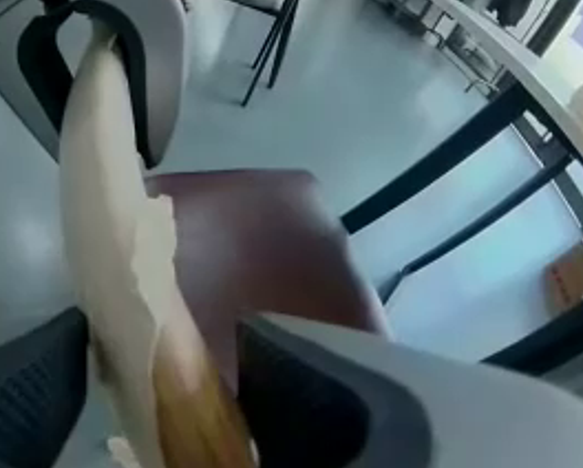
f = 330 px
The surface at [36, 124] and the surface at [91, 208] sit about 0.07m from each other.
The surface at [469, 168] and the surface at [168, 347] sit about 2.31m from each other.
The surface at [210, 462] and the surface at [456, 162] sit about 0.67m from each other.
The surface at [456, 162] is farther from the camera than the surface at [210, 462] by 0.56m.
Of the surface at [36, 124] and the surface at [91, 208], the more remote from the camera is the surface at [36, 124].
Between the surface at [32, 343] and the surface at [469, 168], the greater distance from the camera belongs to the surface at [469, 168].
